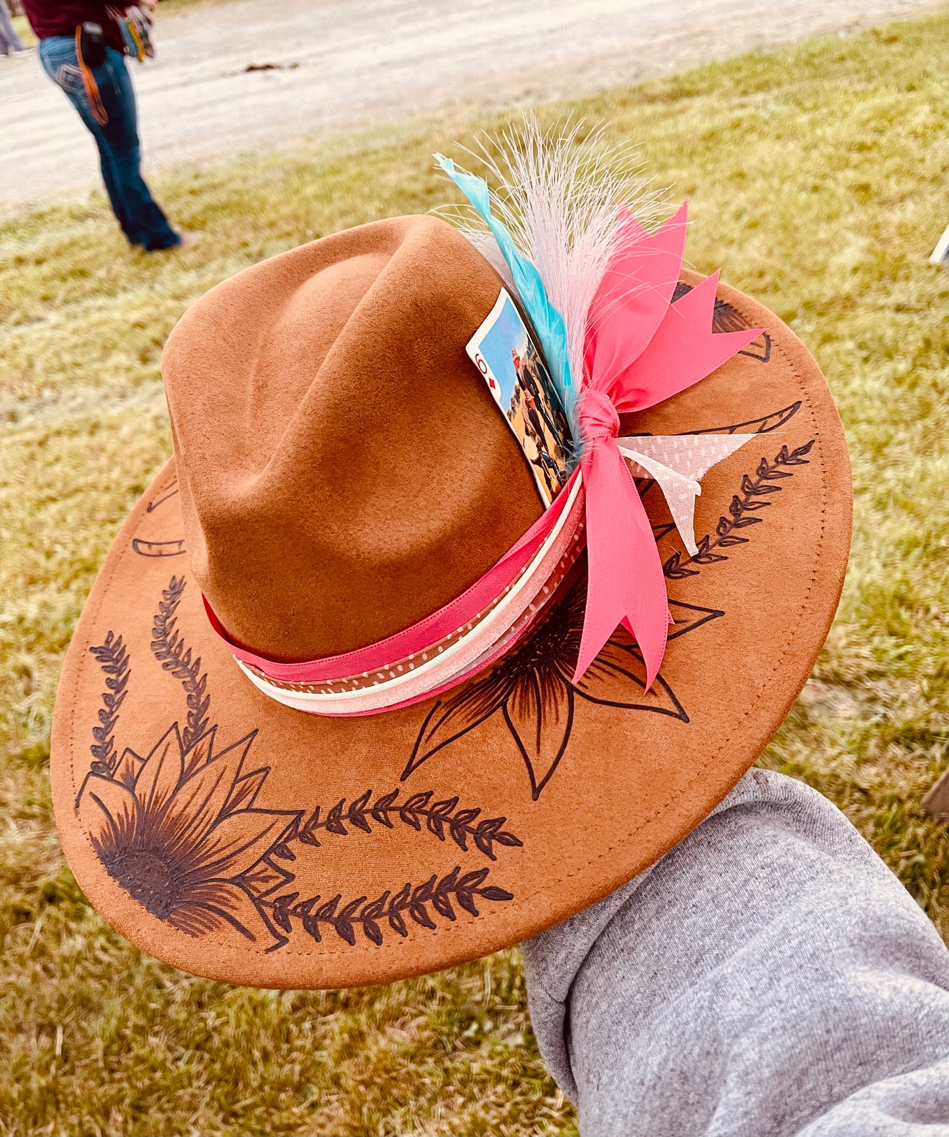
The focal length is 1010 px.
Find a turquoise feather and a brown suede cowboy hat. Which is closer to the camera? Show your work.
Turquoise feather: pixel (523, 283), depth ≈ 42.9 cm
Brown suede cowboy hat: pixel (381, 575), depth ≈ 36.8 cm
Comparison: 36.8 < 42.9
Closer to the camera: brown suede cowboy hat
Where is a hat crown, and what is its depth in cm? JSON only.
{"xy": [343, 438], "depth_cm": 36.1}
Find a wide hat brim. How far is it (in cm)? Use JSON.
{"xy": [455, 765], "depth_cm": 38.6}
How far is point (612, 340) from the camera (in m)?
0.45
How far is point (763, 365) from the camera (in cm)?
46.1
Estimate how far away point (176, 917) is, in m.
0.39
